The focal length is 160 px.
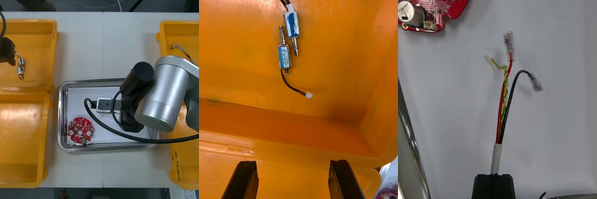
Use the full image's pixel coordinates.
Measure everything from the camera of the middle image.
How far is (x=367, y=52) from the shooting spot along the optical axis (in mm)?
212

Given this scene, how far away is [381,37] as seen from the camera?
20.4 cm

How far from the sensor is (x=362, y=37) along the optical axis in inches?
8.02

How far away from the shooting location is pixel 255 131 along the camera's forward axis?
0.660ft

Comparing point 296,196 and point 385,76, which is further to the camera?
point 296,196

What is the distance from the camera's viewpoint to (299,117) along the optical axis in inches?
9.68

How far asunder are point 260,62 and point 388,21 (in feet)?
0.558

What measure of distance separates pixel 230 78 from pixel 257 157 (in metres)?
0.112

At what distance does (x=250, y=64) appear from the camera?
0.710 feet

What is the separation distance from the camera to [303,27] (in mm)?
197

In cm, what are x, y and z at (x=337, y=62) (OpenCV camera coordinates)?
(5.2, -4.9, 21.7)

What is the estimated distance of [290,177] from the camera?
11.95 inches

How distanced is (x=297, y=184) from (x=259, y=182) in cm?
7.0

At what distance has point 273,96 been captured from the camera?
23.7 centimetres

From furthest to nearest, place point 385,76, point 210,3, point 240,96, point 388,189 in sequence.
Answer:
point 388,189, point 240,96, point 385,76, point 210,3

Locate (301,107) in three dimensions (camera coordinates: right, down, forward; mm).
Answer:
(5, 12, 245)

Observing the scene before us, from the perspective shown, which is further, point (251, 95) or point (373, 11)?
point (251, 95)

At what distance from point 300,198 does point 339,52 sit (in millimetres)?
284

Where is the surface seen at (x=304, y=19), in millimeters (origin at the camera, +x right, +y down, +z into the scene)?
(8, -98, 194)

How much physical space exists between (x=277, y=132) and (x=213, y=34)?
0.150m

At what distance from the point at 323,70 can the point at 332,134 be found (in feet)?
0.286

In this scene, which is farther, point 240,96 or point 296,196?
point 296,196

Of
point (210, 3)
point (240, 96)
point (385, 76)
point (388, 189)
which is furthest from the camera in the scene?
point (388, 189)
